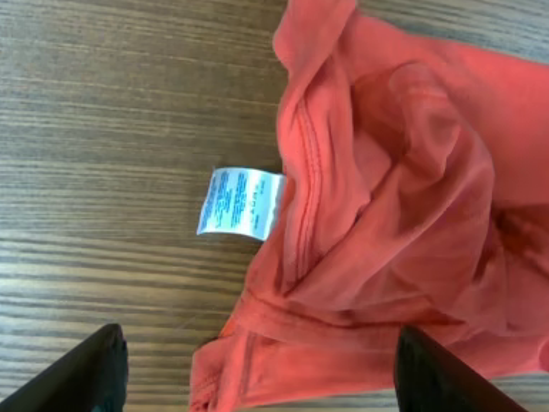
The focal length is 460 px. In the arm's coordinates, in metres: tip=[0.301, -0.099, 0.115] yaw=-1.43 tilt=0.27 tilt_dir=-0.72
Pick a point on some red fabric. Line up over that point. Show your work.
Red fabric: at (509, 153)
Where the gripper would land: (206, 180)
Gap right in the image ≈ 0.156 m
Gap up in the image ≈ 0.009 m
Image right, in the arm's axes = (cos(yaw), sin(yaw)) = (cos(-1.43), sin(-1.43)) = (0.140, -0.990)
Image up, in the arm's axes = (-sin(yaw), cos(yaw)) = (0.990, 0.140)
Move = gap right × image right + gap up × image up = 0.156 × (0.140, -0.990) + 0.009 × (0.990, 0.140) = (0.031, -0.153) m
New position = tip + move = (0.301, -0.099) + (0.031, -0.153) = (0.332, -0.252) m
Distance to move = √(0.031² + (-0.153)²) = 0.156 m
Already lined up (within 0.02 m)? 0.156 ≥ 0.02, so no
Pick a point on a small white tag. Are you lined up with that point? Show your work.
Small white tag: at (245, 188)
Where the gripper would land: (206, 180)
Gap right in the image ≈ 0.019 m
Gap up in the image ≈ -0.005 m
Image right, in the arm's axes = (cos(yaw), sin(yaw)) = (cos(-1.43), sin(-1.43)) = (0.140, -0.990)
Image up, in the arm's axes = (-sin(yaw), cos(yaw)) = (0.990, 0.140)
Move = gap right × image right + gap up × image up = 0.019 × (0.140, -0.990) + (-0.005) × (0.990, 0.140) = (-0.002, -0.020) m
New position = tip + move = (0.301, -0.099) + (-0.002, -0.020) = (0.299, -0.119) m
Distance to move = √((-0.002)² + (-0.020)²) = 0.02010 m
Lined up (within 0.02 m)? 0.02010 ≥ 0.02, so no
